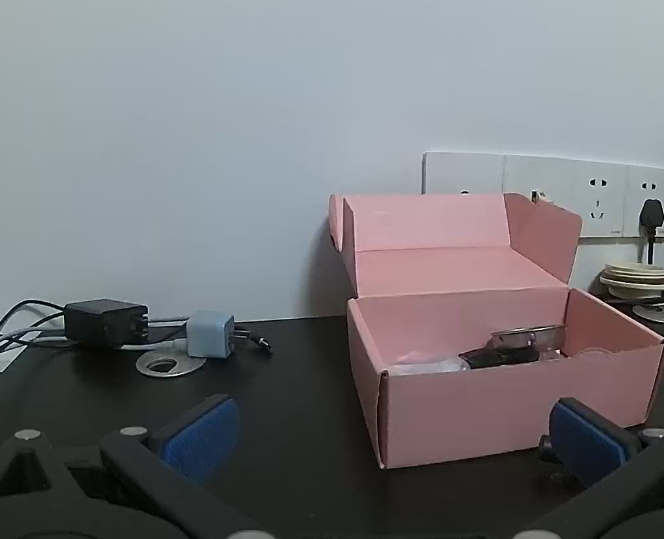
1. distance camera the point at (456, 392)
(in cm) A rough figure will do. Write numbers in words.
Twenty-three centimetres
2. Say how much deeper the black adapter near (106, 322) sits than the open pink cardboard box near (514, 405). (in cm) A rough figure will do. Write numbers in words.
Fourteen centimetres
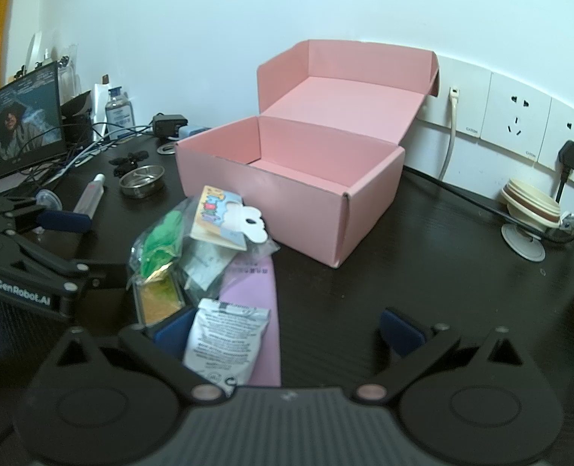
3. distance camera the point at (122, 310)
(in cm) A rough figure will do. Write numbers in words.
Sixteen centimetres
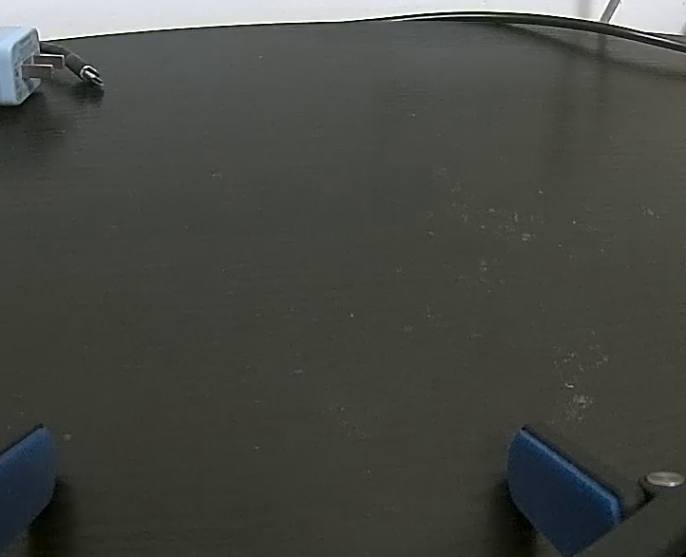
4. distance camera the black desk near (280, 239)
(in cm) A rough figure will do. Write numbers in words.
Twenty-two centimetres
